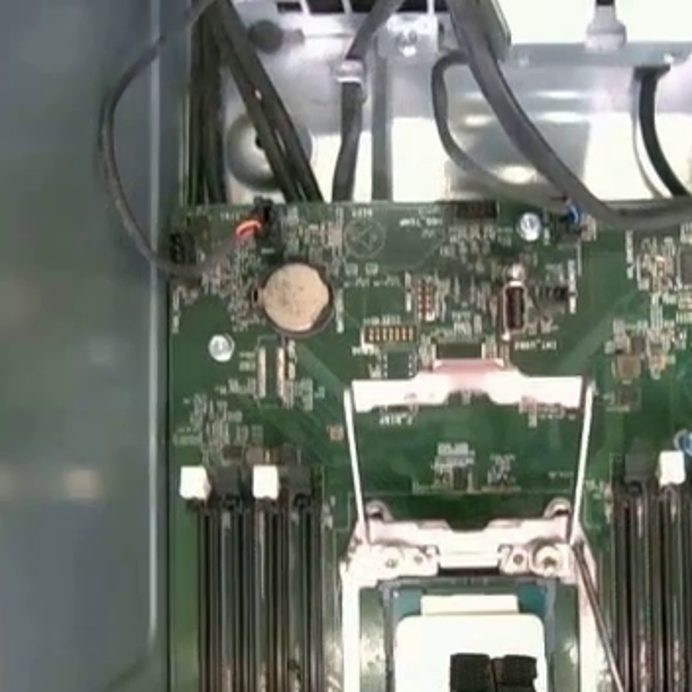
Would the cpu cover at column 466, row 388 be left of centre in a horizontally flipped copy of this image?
yes

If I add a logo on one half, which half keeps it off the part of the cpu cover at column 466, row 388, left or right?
left

